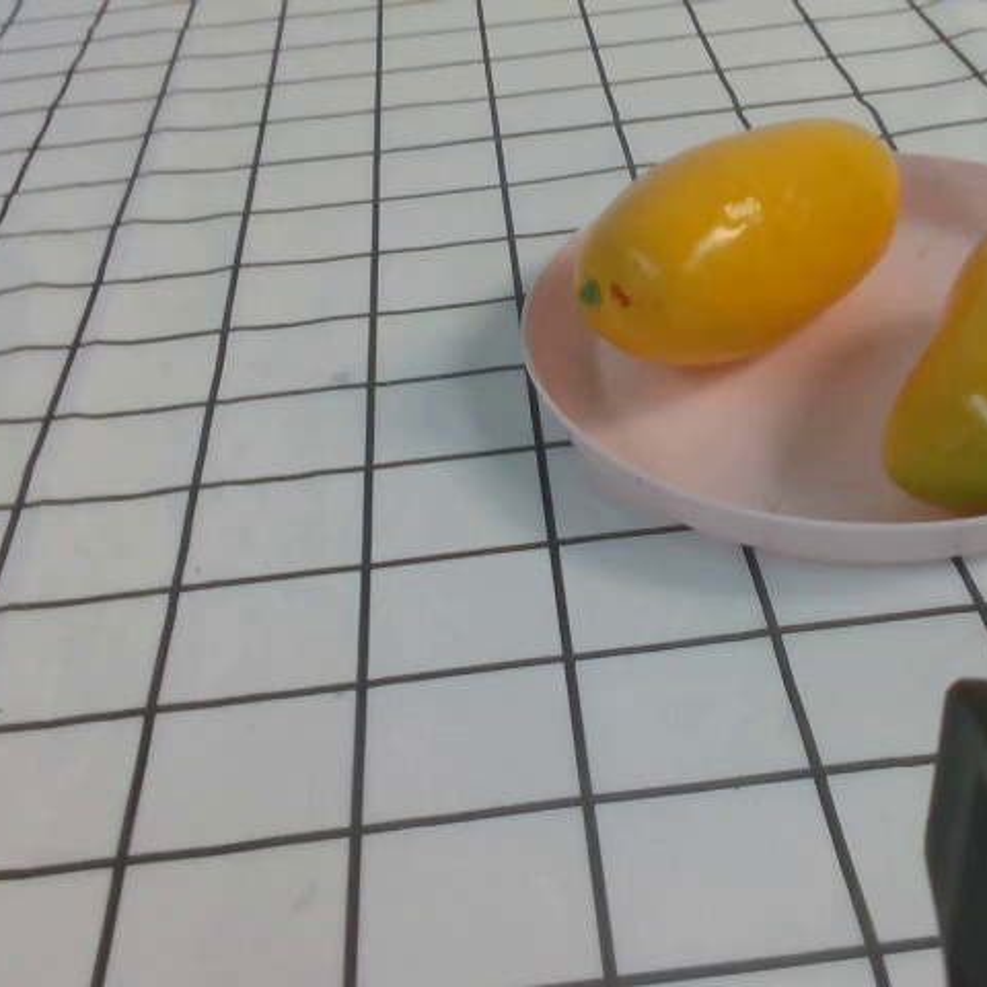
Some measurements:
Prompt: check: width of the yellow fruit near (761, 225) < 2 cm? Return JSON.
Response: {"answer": false}

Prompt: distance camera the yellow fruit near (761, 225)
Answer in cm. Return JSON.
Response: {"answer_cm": 32.0}

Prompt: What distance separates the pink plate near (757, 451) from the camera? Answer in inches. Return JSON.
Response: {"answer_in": 13.2}

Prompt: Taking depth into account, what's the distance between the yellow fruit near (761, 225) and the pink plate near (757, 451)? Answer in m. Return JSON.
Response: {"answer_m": 0.059}

